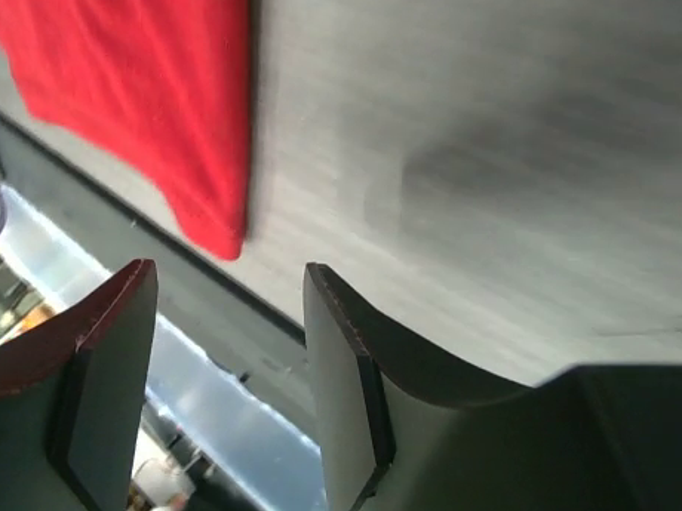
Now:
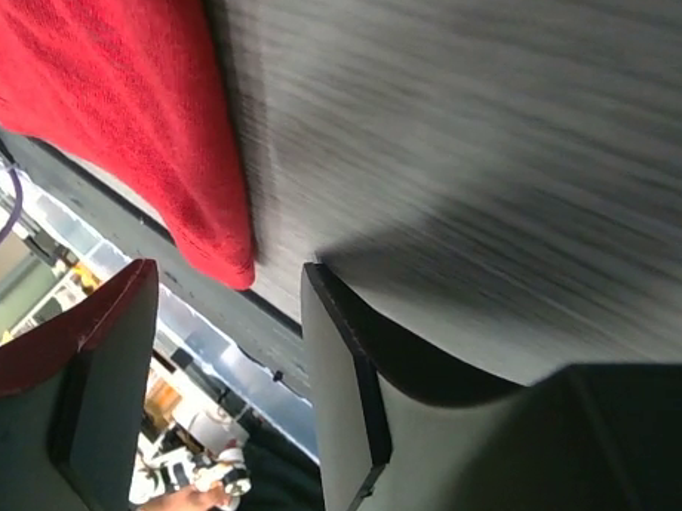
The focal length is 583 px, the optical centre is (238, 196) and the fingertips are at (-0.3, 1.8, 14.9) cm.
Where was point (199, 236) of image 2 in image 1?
[205, 199]
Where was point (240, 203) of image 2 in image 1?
[245, 168]
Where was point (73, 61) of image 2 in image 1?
[127, 42]
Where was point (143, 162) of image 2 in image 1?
[168, 130]
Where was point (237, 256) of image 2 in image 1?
[234, 219]
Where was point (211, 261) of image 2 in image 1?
[209, 228]
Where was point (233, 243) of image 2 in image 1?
[233, 203]
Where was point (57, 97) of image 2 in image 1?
[101, 77]
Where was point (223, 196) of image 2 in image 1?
[234, 157]
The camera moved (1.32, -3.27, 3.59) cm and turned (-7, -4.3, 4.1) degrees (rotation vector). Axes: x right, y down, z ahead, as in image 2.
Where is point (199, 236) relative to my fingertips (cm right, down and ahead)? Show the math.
Match in image 1: (205, 199)
Lens distortion: small
Corrected for the turn = (205, 199) rotated by (7, 4.3, -4.1) degrees = (246, 128)
Shift in y = 128 − 236 = -108 px
Pixels from centre = 128 − 196 = -68 px
Depth = (focal length × move down − pixels from centre × move ahead) ÷ shift = (583 × (-3.27) − (-68) × 3.59) ÷ (-108) = (-1906.41 − (-244.12)) ÷ (-108) = -1662.29 ÷ (-108) = 15.4 cm
Right of the camera = (x − centre x) × depth ÷ focal length = (199 − 238) × 15.4 ÷ 583 = -1.0 cm
Down from the camera = (y − centre y) × depth ÷ focal length = (236 − 196) × 15.4 ÷ 583 = 1.1 cm
From the fingertips = (right, down, depth) − fingertips = (-1.0, 1.1, 15.4) − (-0.3, 1.8, 14.9) = (-0.7, -0.7, 0.5) cm
Between the fingers? maybe
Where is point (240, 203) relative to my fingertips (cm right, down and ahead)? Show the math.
Match in image 1: (245, 168)
Lens distortion: small
Corrected for the turn = (245, 168) rotated by (7, 4.3, -4.1) degrees = (285, 94)
Shift in y = 94 − 203 = -109 px
Pixels from centre = 94 − 196 = -102 px
Depth = (focal length × move down − pixels from centre × move ahead) ÷ shift = (583 × (-3.27) − (-102) × 3.59) ÷ (-109) = (-1906.41 − (-366.18)) ÷ (-109) = -1540.23 ÷ (-109) = 14.1 cm
Right of the camera = (x − centre x) × depth ÷ focal length = (240 − 238) × 14.1 ÷ 583 = 0.0 cm
Down from the camera = (y − centre y) × depth ÷ focal length = (203 − 196) × 14.1 ÷ 583 = 0.2 cm
From the fingertips = (right, down, depth) − fingertips = (0.0, 0.2, 14.1) − (-0.3, 1.8, 14.9) = (0.3, -1.6, -0.8) cm
Between the fingers? maybe
